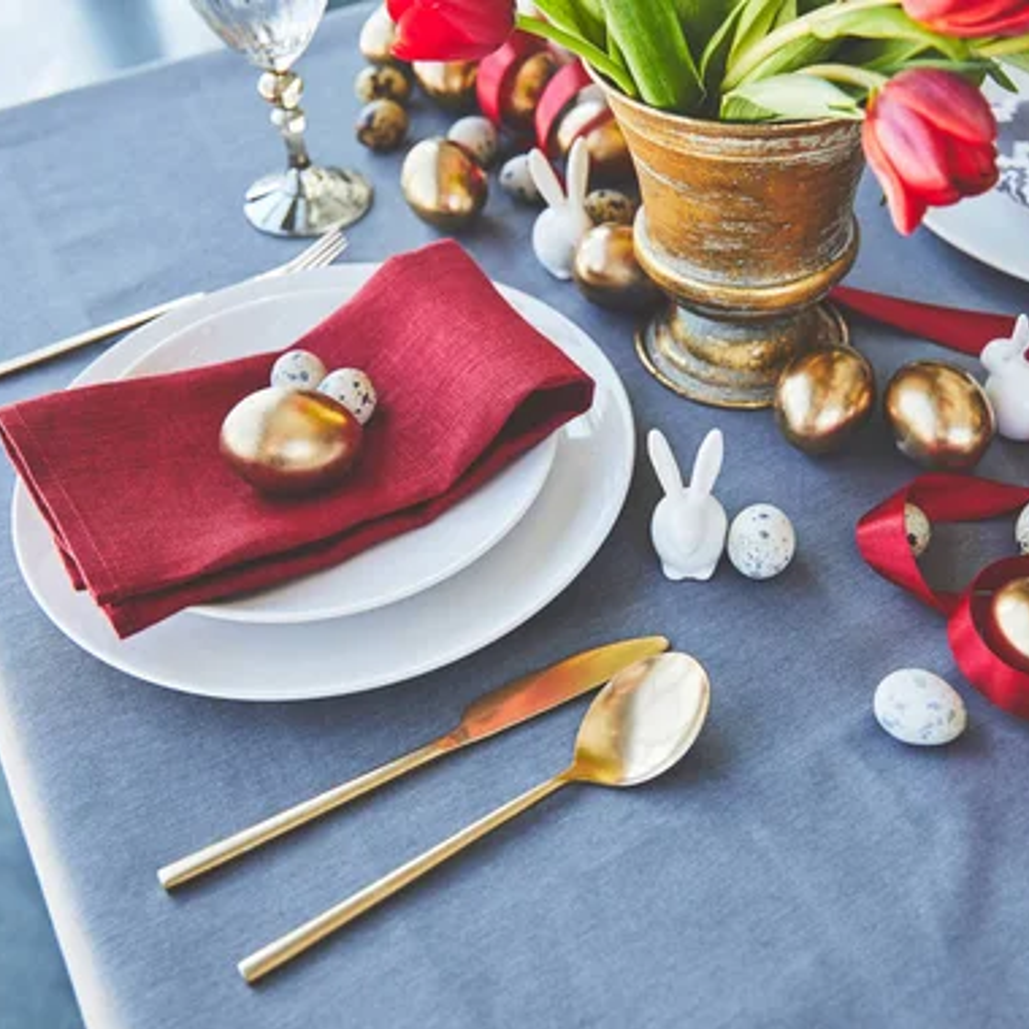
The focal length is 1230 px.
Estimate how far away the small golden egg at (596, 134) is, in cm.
68.6
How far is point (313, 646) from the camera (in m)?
0.48
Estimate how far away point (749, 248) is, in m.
0.54
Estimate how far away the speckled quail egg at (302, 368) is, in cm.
53.3
